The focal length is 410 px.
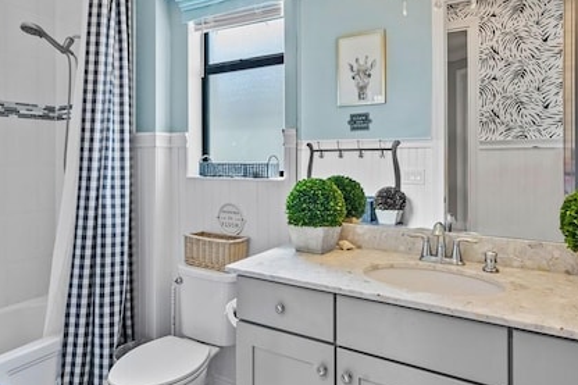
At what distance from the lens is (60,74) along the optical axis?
2569 mm

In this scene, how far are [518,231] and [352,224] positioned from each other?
1.91ft

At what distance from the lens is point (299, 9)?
1.80 m

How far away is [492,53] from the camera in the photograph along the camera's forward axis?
1.47 metres

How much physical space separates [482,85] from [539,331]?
849mm

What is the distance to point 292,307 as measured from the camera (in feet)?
4.39

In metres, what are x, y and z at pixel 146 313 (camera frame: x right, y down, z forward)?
(-0.78, 0.65, 2.24)

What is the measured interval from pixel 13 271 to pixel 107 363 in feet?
3.11

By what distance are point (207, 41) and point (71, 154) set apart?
95cm

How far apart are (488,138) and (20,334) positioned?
2680 mm

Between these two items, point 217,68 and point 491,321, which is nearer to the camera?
point 491,321

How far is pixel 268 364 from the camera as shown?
139cm

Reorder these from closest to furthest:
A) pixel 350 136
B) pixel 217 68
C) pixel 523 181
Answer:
pixel 523 181, pixel 350 136, pixel 217 68

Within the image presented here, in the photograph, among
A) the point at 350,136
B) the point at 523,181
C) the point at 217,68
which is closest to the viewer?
the point at 523,181

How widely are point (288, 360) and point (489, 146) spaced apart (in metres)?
1.00

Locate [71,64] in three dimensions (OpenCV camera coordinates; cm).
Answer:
(-139, -82, 246)

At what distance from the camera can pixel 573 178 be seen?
55.8 inches

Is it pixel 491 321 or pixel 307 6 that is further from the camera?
pixel 307 6

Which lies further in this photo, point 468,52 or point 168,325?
point 168,325

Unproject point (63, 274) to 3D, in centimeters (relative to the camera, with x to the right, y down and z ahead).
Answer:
(-114, 41, 202)

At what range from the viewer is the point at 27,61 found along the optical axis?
2388 mm

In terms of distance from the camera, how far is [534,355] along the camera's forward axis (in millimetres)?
1036

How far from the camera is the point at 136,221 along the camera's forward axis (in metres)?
2.24
